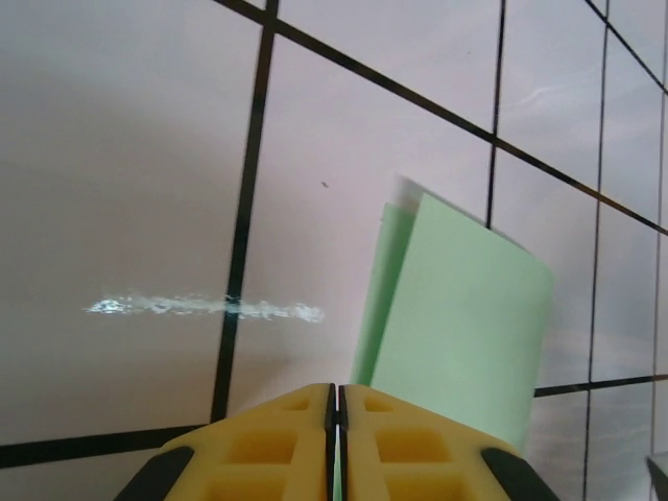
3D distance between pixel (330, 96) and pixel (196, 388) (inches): 3
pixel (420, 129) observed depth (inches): 5
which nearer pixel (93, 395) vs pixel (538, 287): pixel (93, 395)
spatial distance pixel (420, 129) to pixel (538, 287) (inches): 4
